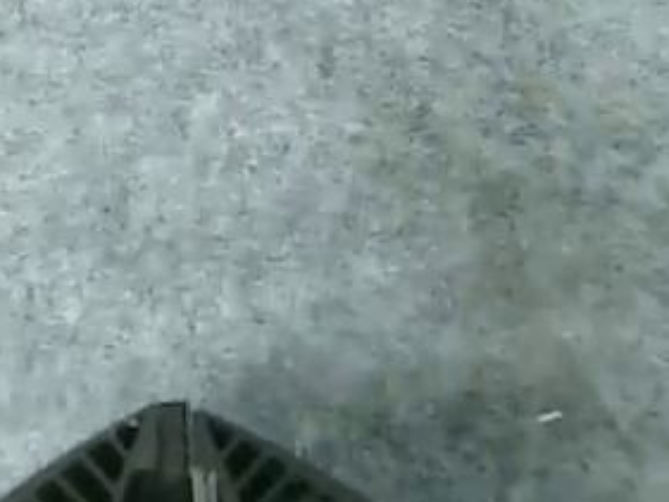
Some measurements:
Check whether the distance from the camera to pixel column 267, row 362 exceeds 4 in. Yes or no? Yes.
How much distance separates the camera from pixel column 282, row 184, in inches? 7.0
Depth of pixel column 584, row 89 from the viewer, in inches? 7.5
If I'm looking through this camera, how far away is pixel column 194, row 182, in inches? 7.0
From this vantage point, how far off is pixel column 46, row 139, in inches? 7.0
